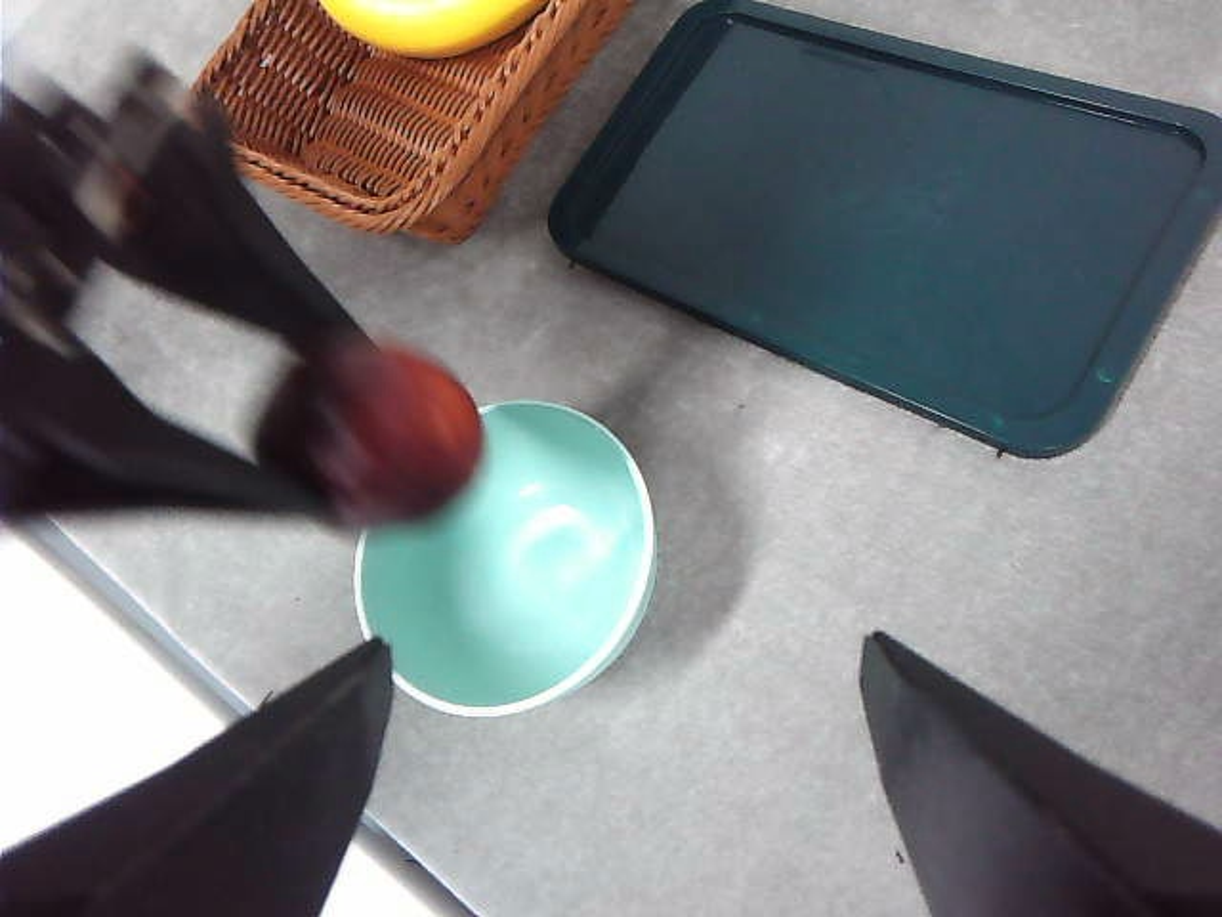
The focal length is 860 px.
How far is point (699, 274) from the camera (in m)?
0.397
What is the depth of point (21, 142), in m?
0.199
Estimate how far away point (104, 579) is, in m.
0.447
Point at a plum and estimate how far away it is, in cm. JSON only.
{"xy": [392, 436], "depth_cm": 21.0}
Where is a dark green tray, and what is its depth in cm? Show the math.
Pixel: (898, 209)
Edges: (637, 80), (1170, 309)
Size in the image = sqrt((1170 - 637)**2 + (309 - 80)**2) = 580 px
Actual size ~ 27.0 cm
Distance = focal length * actual size / size in the image = 860 * 27.0 / 580 = 40.0 cm
